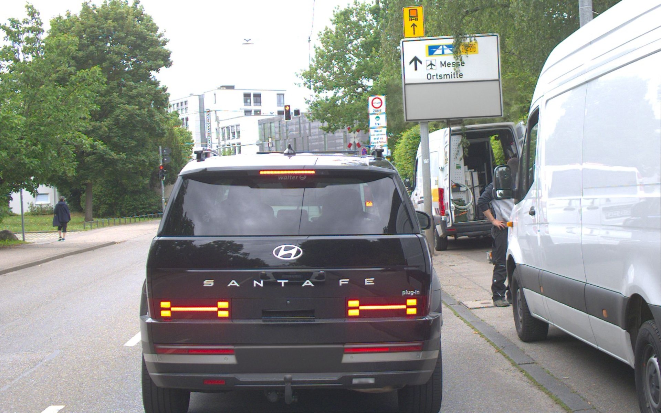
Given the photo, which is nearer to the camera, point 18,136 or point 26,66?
point 18,136

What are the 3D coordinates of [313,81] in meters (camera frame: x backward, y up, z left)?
(-64.00, 6.51, 0.81)

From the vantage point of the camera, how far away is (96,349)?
1114 cm

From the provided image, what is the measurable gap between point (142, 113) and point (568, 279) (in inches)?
2030

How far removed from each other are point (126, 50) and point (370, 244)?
178ft

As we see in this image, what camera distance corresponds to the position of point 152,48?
62879 millimetres

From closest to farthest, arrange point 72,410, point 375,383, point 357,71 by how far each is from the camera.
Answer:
point 375,383 < point 72,410 < point 357,71

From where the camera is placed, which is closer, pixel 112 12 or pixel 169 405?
pixel 169 405

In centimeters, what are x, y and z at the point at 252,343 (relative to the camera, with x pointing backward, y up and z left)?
(-672, -80, 43)

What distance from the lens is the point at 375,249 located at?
6652mm

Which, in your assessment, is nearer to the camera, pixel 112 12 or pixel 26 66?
pixel 26 66

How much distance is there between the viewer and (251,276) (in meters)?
6.63

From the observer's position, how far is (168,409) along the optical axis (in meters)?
7.31

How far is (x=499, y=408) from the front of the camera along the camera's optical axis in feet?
26.4

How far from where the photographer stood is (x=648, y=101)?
21.7ft

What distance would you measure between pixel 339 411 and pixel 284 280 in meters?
1.04

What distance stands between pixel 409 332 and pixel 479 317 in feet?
22.0

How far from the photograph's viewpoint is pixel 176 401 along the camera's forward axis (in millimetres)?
7363

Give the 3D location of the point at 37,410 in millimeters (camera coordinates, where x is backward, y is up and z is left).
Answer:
(-8072, -1416, 1992)

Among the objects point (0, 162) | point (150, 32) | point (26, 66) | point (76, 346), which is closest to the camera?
point (76, 346)

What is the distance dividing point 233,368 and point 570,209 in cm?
302

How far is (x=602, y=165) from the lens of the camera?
7603mm

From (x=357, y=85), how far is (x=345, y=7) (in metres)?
4.60
